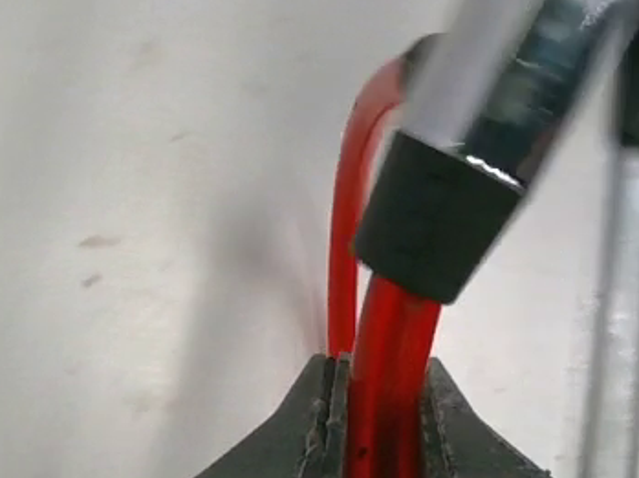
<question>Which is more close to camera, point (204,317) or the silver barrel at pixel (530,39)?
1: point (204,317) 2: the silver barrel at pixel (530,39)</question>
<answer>2</answer>
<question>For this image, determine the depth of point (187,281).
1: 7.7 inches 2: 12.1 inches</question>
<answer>2</answer>
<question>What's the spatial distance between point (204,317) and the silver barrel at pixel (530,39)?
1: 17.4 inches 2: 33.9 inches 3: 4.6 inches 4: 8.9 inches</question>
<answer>4</answer>
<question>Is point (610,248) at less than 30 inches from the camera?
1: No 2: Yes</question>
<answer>2</answer>
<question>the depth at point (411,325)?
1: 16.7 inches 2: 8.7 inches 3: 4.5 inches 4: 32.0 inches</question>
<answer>3</answer>
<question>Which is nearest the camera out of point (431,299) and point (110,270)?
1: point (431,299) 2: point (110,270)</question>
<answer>1</answer>
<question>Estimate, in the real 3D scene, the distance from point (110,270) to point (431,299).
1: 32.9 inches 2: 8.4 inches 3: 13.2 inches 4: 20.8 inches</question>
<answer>2</answer>
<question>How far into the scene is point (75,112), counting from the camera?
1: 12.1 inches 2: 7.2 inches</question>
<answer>1</answer>
